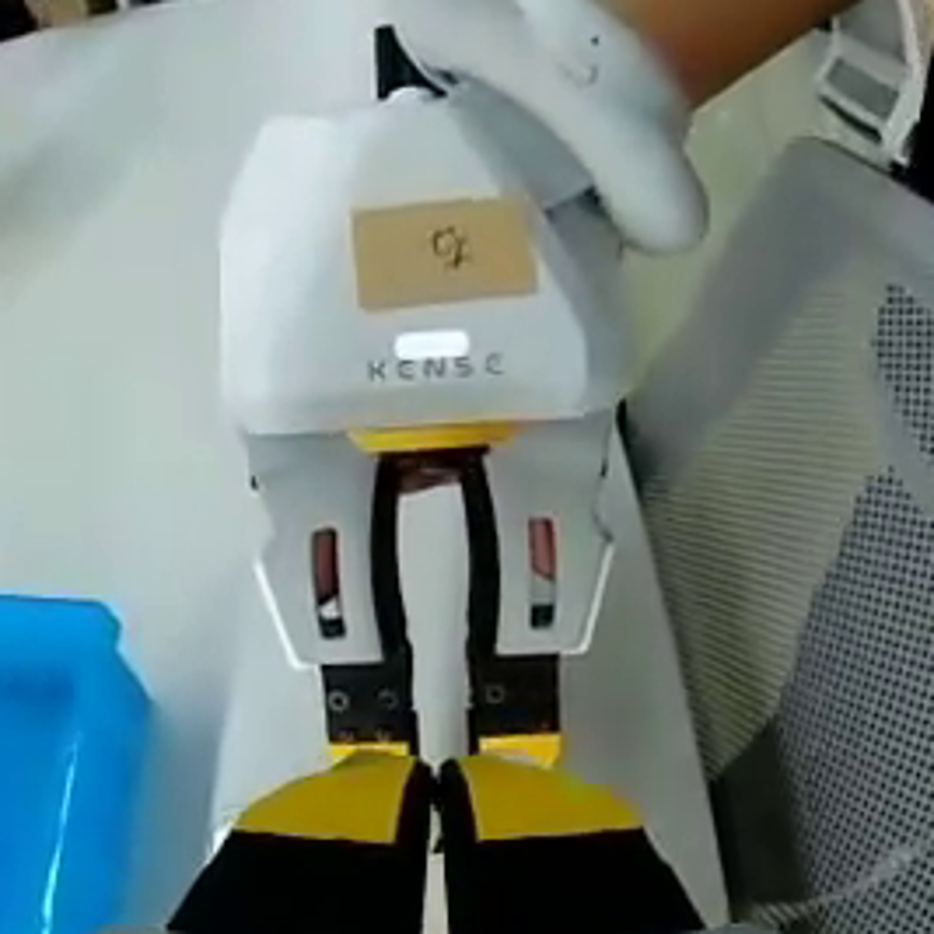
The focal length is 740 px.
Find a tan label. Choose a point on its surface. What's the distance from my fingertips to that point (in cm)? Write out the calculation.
Where the fingertips would meet: pixel (449, 769), depth ≈ 11.6 cm
Tan label: pixel (460, 246), depth ≈ 10.0 cm
Forward = object depth - fingertip depth = 10.0 - 11.6 = -1.6 cm
Right of the fingertips ≈ 0.1 cm
Down from the fingertips ≈ -8.3 cm
Total distance = sqrt(forward^2 + right^2 + down^2) = sqrt((-1.6)^2 + 0.1^2 + (-8.3)^2) = 8.5 cm
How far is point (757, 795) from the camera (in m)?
0.233
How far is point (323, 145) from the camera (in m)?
0.106
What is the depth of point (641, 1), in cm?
18.4
